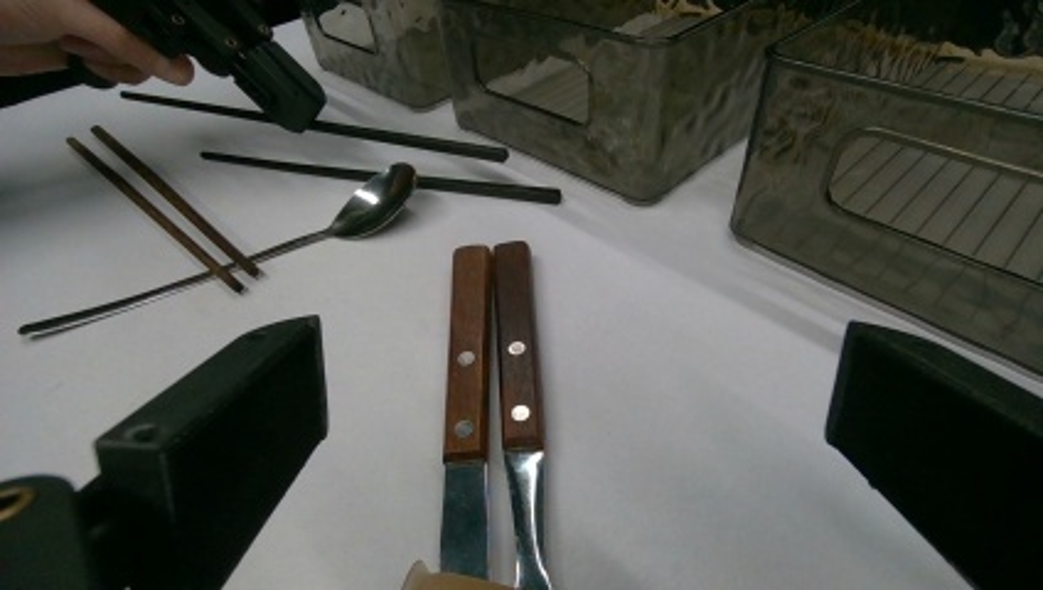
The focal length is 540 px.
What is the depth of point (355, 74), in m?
0.39
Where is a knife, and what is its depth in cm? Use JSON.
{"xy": [466, 441], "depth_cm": 16.2}
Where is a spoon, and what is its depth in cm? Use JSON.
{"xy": [375, 205], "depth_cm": 25.4}
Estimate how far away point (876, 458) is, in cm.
7.8
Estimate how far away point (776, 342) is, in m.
0.19
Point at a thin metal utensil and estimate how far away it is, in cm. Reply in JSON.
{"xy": [220, 271], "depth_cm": 24.5}
